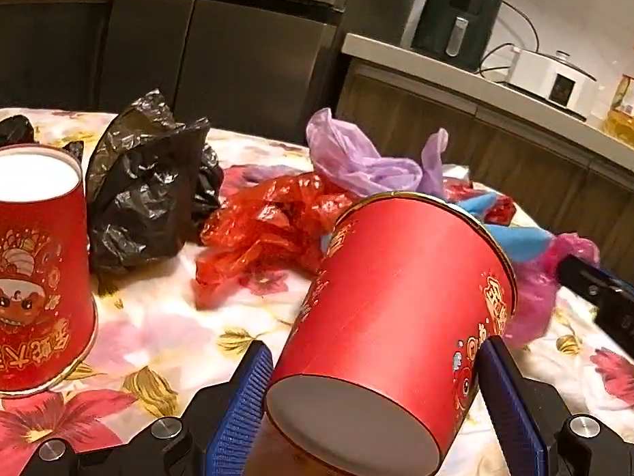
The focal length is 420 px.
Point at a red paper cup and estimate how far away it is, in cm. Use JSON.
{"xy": [372, 390], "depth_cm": 8.9}
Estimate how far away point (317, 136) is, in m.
0.256
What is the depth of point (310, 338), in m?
0.104
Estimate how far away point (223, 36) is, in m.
0.836
